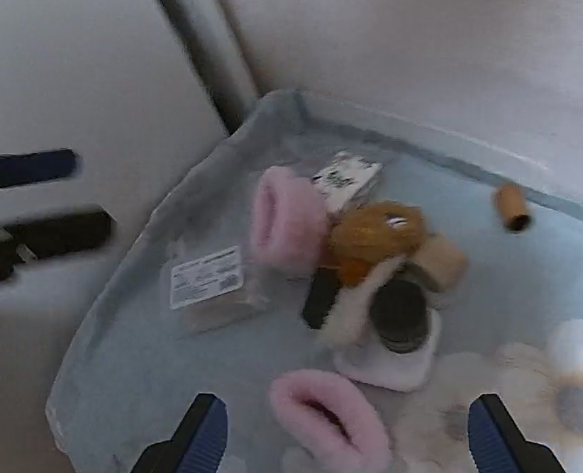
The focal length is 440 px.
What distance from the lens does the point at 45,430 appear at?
0.36 meters

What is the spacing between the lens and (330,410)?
9.29 inches

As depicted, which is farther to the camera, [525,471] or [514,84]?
[514,84]

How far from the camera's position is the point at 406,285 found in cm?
24.8

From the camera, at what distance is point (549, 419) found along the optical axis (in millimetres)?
203

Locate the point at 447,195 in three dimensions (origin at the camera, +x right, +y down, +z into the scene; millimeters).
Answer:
(123, -35, 330)

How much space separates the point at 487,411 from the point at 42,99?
14.25 inches

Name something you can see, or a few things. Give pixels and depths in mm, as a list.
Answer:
- small brown cork-like cylinder (513,208): 286 mm
- brown plush toy (376,230): 276 mm
- pink fluffy cuff (330,428): 232 mm
- small printed box (348,176): 360 mm
- black round jar (401,315): 240 mm

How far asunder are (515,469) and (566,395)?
184 millimetres

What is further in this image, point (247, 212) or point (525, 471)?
point (247, 212)

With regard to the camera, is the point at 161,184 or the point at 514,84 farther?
the point at 161,184

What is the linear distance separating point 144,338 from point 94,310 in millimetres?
65

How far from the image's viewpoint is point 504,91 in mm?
274

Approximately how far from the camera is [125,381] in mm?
330

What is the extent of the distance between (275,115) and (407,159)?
0.434 ft

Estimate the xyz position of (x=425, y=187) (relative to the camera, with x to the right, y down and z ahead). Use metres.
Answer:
(0.108, -0.041, 0.341)

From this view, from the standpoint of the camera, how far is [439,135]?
34.9 centimetres

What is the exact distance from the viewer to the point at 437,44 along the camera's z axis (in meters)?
0.29
